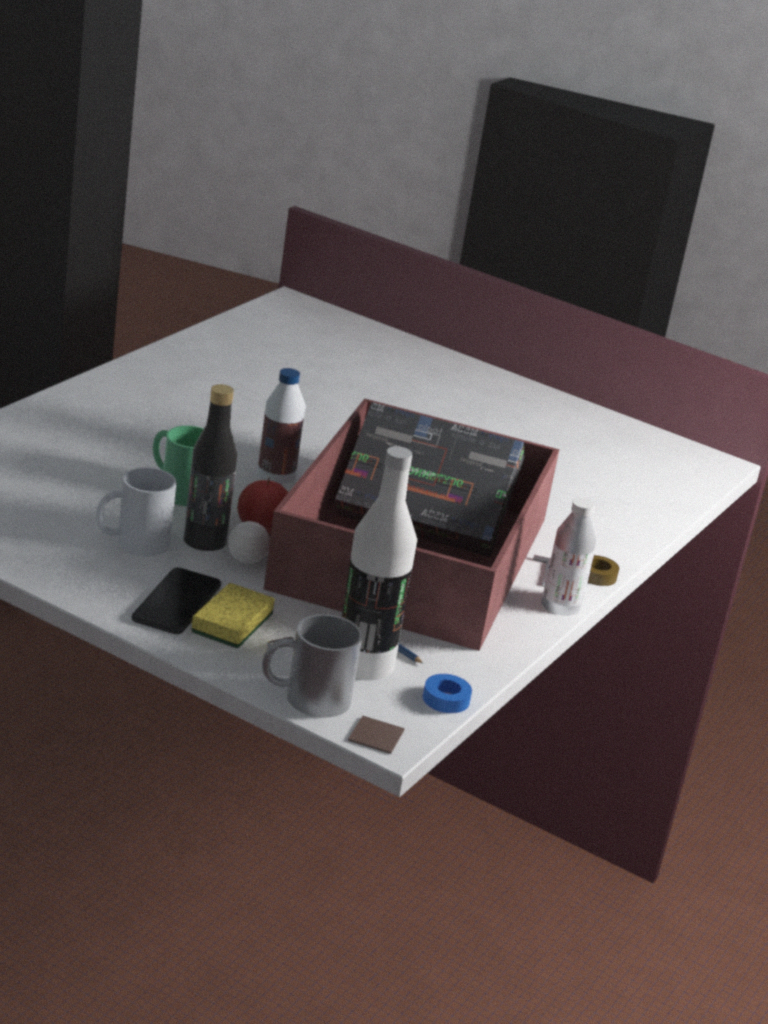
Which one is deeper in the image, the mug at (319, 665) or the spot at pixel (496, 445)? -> The spot at pixel (496, 445)
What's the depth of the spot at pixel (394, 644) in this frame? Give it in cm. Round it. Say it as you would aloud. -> Two hundred thirty-three centimetres
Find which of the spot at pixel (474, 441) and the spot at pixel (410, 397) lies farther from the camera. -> The spot at pixel (410, 397)
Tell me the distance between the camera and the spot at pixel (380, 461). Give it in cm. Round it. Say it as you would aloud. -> Two hundred sixty-seven centimetres
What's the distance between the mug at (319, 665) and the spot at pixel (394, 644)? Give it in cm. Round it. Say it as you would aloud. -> Fifteen centimetres
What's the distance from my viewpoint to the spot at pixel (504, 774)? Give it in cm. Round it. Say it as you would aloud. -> Three hundred fifty-six centimetres
